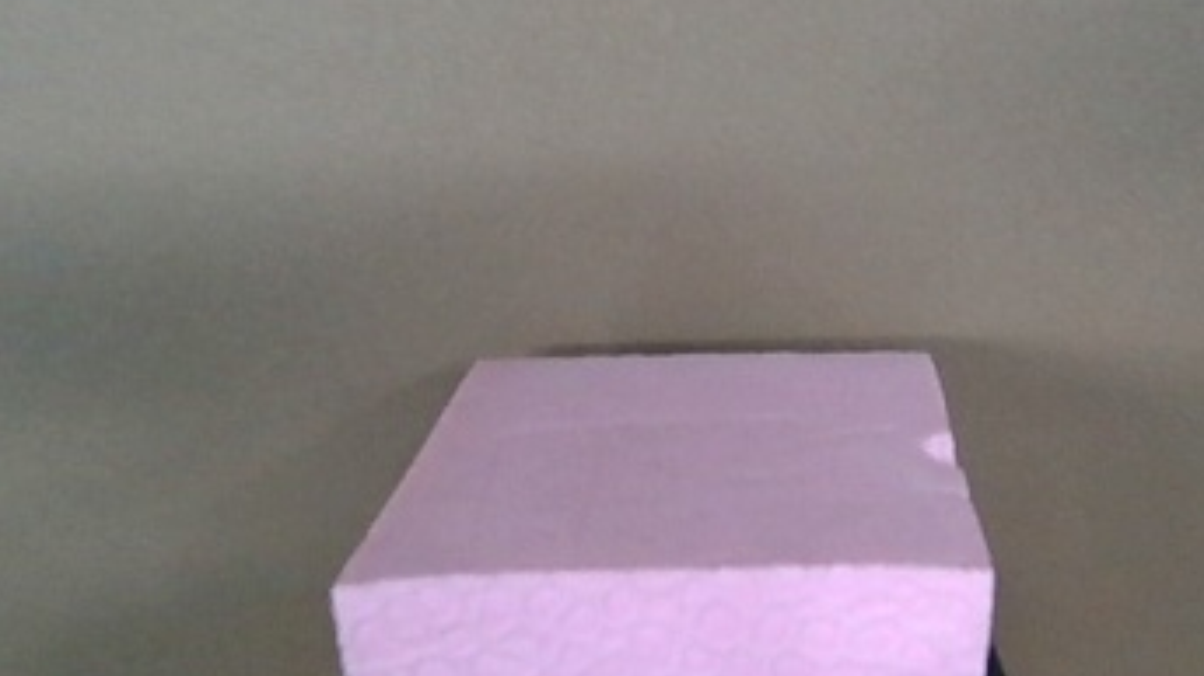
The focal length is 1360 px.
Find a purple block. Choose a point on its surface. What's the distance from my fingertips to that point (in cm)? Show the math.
Where the fingertips would meet: pixel (696, 653), depth ≈ 16.4 cm
Purple block: pixel (663, 611), depth ≈ 12.7 cm
Ahead = object depth − fingertip depth = 12.7 − 16.4 = -3.7 cm
Right of the fingertips ≈ -0.1 cm
Down from the fingertips ≈ -1.7 cm
Distance = √(ahead² + right² + down²) = √((-3.7)² + (-0.1)² + (-1.7)²) = 4.1 cm
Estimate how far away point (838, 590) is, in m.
0.13
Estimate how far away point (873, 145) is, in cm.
17.9
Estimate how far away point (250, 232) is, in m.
0.18
